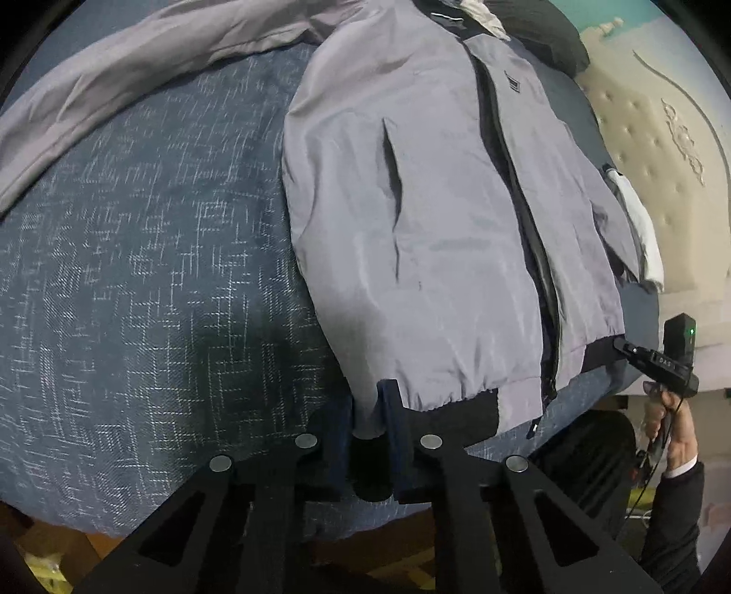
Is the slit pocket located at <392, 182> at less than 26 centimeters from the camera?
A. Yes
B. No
A.
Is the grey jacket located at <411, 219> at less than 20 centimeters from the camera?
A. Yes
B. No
A.
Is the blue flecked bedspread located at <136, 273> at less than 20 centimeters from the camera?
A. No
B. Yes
B.
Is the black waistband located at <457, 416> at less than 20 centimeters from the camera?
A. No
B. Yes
B.
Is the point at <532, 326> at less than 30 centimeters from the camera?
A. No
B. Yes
B.
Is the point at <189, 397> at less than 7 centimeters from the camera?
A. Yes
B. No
B.
